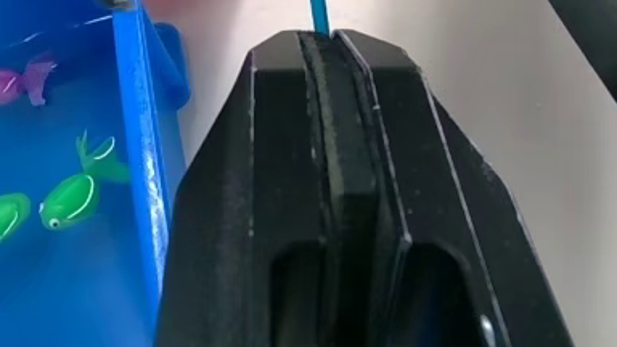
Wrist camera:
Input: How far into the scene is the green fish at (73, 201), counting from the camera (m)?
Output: approx. 0.237 m
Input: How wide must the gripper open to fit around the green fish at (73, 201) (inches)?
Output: approx. 0.6 in
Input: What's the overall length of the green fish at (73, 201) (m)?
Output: approx. 0.024 m
